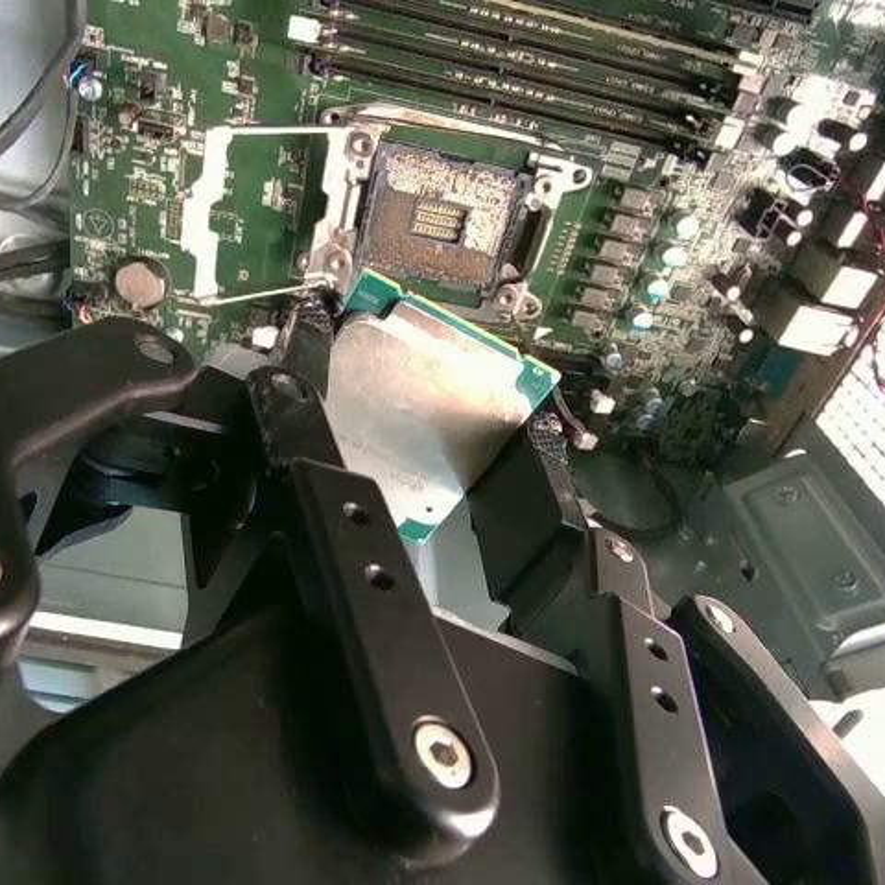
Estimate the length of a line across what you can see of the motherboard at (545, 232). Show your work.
Physical size ~ 30.6 cm
Edges: (72, 232), (871, 232)
Size in pixels = 871 - 72 = 799 px
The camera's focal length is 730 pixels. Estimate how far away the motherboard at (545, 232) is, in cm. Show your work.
Distance = focal length * physical size / size in pixels = 730 * 30.6 / 799 = 28.0 cm
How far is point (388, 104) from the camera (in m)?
0.259
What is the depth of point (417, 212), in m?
0.281
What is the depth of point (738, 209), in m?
0.280
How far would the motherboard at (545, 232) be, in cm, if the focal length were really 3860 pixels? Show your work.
Distance = focal length * physical size / size in pixels = 3860 * 30.6 / 799 = 147.8 cm
